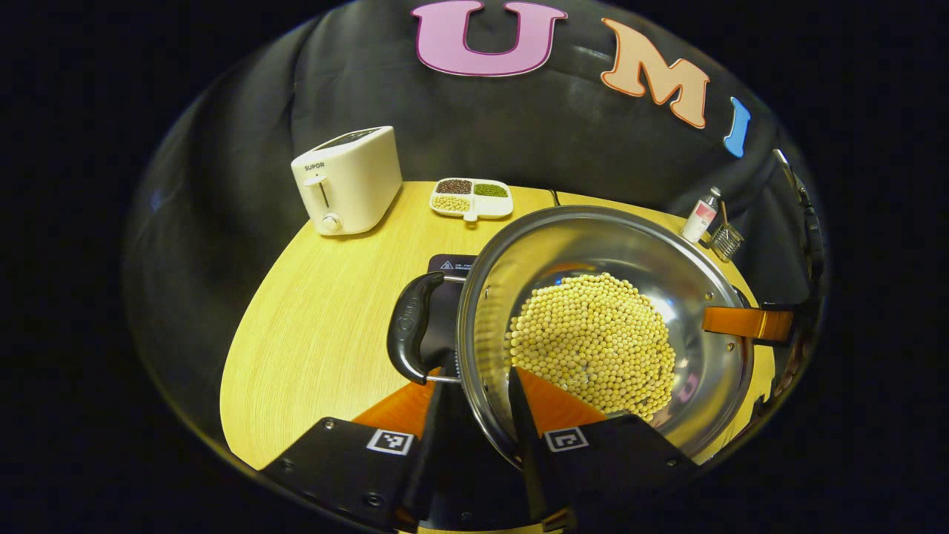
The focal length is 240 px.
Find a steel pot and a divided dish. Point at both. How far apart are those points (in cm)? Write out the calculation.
Steel pot: pixel (592, 334), depth ≈ 18.2 cm
Divided dish: pixel (471, 197), depth ≈ 38.5 cm
Offset across the image ≈ 23.2 cm
Depth offset = 38.5 − 18.2 = 20.3 cm
Distance = √(offset across the image² + depth offset²) = √(23.2² + 20.3²) = 30.8 cm
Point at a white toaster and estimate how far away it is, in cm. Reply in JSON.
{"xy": [348, 182], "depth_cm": 24.5}
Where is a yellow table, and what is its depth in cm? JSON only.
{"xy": [319, 334], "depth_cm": 20.9}
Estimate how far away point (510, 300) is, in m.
0.188
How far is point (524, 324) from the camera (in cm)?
18.3
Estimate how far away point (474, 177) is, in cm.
45.6
